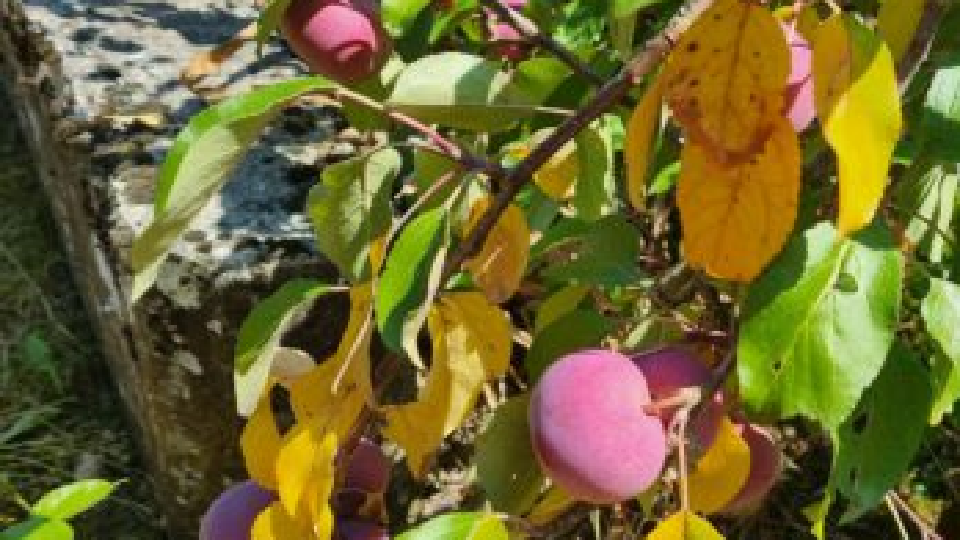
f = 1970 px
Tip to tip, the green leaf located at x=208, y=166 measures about 76 millimetres.
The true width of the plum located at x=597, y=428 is 41 millimetres.
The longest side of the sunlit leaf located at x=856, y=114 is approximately 50 millimetres.
